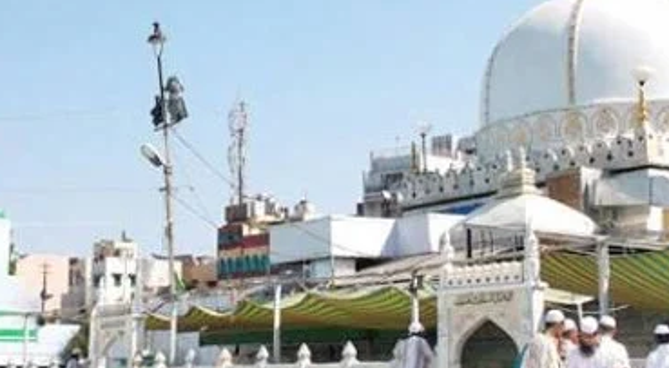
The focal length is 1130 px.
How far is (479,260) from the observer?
49.7 feet

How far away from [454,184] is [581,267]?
1417 cm

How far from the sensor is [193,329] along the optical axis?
74.2 ft

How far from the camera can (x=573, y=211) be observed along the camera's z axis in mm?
21767

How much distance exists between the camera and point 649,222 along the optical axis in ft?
77.5

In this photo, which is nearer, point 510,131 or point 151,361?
point 151,361

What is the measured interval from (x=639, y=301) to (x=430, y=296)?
2867 mm

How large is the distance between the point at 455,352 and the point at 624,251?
4.34 m

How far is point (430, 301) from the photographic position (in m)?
16.2

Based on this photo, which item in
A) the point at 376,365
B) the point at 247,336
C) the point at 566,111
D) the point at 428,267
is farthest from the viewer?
the point at 566,111

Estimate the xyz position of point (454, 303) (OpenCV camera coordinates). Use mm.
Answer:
(1335, 1335, 12505)

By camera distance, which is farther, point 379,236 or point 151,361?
point 379,236

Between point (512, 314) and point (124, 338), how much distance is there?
8700mm

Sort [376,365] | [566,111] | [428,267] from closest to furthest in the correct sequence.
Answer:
[376,365] → [428,267] → [566,111]

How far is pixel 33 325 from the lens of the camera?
41350mm

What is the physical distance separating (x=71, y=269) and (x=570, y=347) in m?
60.2

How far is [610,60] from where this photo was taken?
1080 inches

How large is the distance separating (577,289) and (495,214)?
5.23m

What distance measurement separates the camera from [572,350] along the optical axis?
862cm

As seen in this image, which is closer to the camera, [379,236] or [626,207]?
[626,207]

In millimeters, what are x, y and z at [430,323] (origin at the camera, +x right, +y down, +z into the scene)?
(1512, 2196, 17625)

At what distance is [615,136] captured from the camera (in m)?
25.1

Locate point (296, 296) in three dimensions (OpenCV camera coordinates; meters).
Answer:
(-0.63, 1.87, 18.66)
